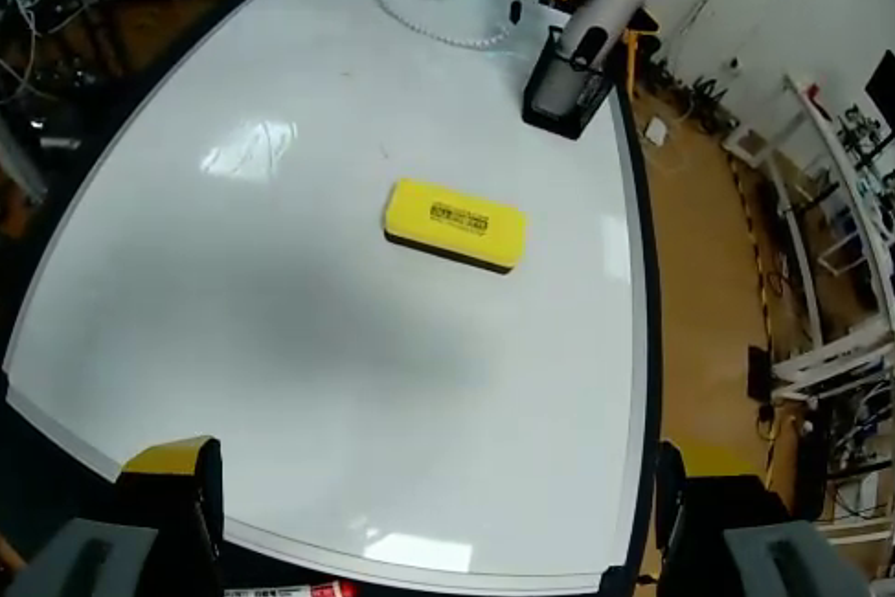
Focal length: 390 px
> How far does the eraser @ [453, 228] lie from the point of view of this shot?
29.5 centimetres.
> dist the red marker @ [283, 594] to the eraser @ [453, 228]?
29.9 centimetres.
